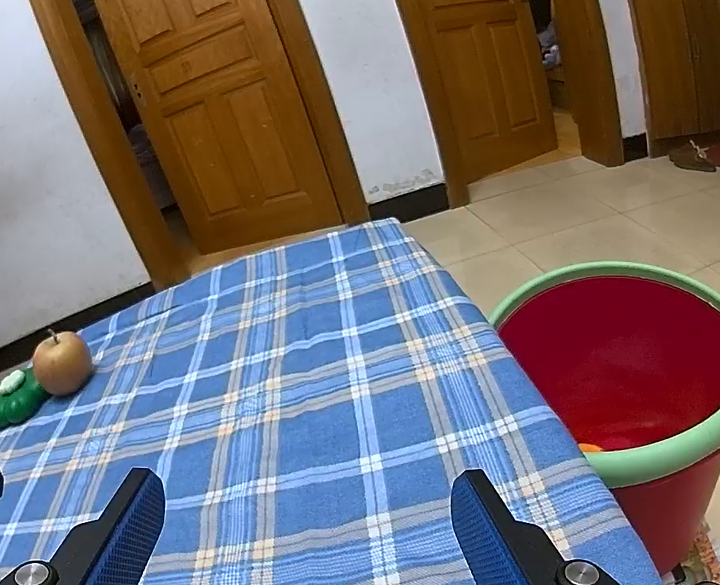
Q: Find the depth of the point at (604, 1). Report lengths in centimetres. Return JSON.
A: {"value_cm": 176}
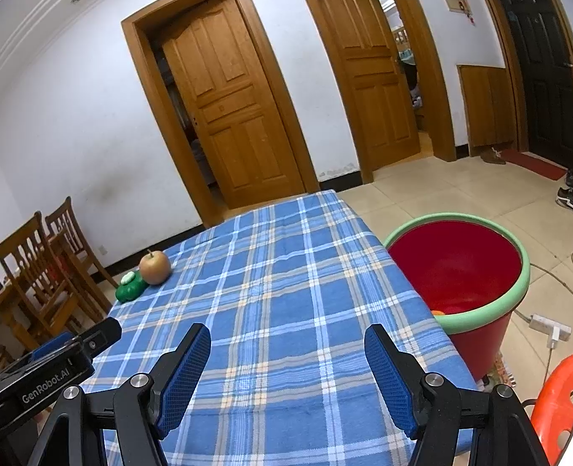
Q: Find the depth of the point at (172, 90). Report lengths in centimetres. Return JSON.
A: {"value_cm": 209}
